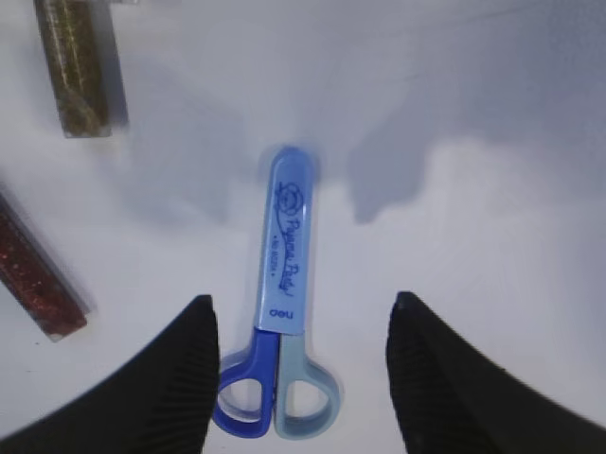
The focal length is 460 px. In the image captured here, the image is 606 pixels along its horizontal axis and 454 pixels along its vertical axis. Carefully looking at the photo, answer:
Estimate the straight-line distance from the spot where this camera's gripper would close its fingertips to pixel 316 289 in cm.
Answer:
5.3

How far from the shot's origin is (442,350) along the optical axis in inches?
3.45

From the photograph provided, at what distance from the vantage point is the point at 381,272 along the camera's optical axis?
6.66 inches

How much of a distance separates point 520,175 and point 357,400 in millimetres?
111

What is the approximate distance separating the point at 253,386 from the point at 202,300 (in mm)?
98

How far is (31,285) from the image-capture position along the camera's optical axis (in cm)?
17.0

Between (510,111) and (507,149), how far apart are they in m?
0.012

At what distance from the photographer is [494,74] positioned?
0.140 meters

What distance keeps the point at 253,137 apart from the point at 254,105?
1.1 cm

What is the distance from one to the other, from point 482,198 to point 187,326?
0.105 m

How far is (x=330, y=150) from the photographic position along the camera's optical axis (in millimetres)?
153

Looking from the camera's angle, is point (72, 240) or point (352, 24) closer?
point (352, 24)

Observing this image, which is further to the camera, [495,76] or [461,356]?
[495,76]

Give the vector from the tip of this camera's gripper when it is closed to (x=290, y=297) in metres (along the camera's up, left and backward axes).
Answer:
(-0.006, 0.004, -0.043)

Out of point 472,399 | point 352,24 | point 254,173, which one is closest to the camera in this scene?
point 472,399

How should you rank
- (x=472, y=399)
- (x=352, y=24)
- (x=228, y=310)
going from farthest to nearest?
(x=228, y=310)
(x=352, y=24)
(x=472, y=399)

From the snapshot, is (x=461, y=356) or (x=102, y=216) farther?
(x=102, y=216)

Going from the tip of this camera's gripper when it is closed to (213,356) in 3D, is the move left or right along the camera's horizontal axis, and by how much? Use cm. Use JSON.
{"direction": "left", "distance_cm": 2.0}

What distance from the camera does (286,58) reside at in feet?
0.469

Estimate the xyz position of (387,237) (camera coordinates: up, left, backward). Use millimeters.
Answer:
(-10, -29, -163)

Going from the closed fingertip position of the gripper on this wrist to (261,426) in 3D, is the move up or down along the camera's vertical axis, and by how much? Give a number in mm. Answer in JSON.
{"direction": "down", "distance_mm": 64}

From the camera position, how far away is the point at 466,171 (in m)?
0.152

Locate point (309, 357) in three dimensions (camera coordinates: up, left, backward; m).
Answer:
(-0.059, -0.002, -0.187)

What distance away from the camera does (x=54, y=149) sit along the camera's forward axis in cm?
16.0

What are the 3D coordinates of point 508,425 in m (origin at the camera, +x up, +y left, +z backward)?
(-0.030, -0.028, -0.065)

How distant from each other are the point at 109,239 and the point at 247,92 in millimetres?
77

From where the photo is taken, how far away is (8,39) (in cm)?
14.7
